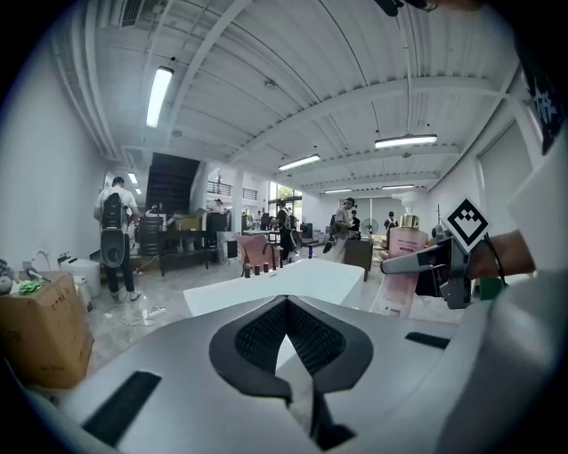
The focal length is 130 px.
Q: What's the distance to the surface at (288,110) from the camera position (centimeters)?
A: 188.7 cm
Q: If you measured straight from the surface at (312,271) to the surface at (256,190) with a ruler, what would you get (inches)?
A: 230.2 in
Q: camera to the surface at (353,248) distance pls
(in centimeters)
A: 250.8 cm
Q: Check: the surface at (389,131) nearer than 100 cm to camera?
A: no
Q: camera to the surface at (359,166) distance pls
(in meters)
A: 3.788 m
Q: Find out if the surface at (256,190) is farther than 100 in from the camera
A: yes
